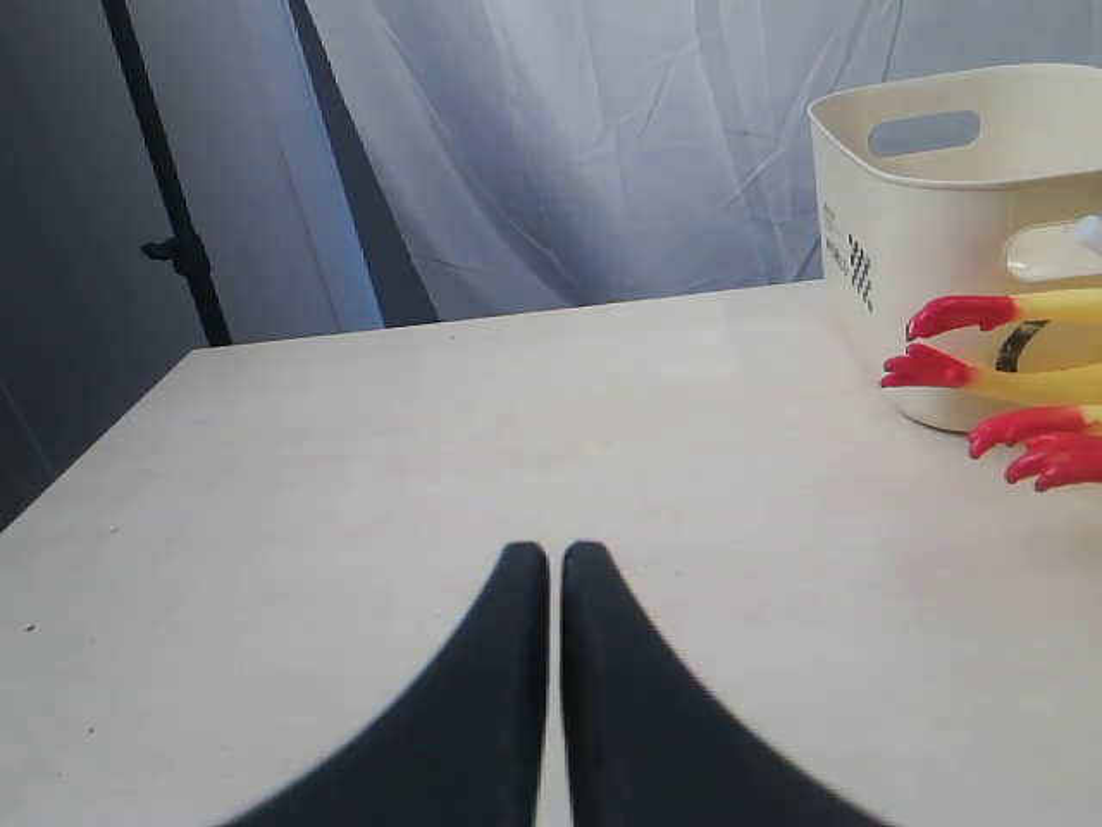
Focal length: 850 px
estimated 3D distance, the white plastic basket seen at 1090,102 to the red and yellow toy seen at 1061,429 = 0.306 metres
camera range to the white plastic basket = 0.530 metres
